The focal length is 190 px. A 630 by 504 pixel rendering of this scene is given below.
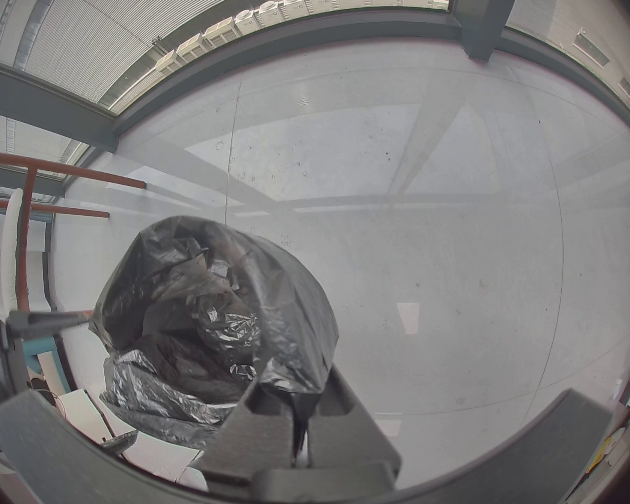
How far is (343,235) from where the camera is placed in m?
0.366

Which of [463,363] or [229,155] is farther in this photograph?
[229,155]

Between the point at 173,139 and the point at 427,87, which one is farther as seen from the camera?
the point at 173,139

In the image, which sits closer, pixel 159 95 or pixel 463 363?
pixel 463 363

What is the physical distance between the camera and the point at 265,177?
1.320 ft

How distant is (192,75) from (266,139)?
1.306ft

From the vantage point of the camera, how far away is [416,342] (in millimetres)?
334

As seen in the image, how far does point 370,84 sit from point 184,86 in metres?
0.593

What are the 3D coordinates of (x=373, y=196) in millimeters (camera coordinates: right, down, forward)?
(111, -104, 352)

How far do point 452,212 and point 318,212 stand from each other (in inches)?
10.08

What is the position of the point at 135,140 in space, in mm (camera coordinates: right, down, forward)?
(-728, -450, 532)

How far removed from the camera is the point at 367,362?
356 mm

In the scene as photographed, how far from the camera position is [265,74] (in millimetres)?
404

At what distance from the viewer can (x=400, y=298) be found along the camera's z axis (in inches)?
13.49

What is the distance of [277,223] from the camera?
39.7 centimetres

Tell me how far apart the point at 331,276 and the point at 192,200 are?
1.346 ft

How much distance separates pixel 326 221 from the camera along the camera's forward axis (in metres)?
0.373

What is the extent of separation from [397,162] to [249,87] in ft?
1.455

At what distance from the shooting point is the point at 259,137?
406 millimetres

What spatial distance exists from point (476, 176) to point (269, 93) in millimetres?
515

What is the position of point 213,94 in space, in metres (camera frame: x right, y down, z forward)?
(-0.306, -0.480, 0.443)
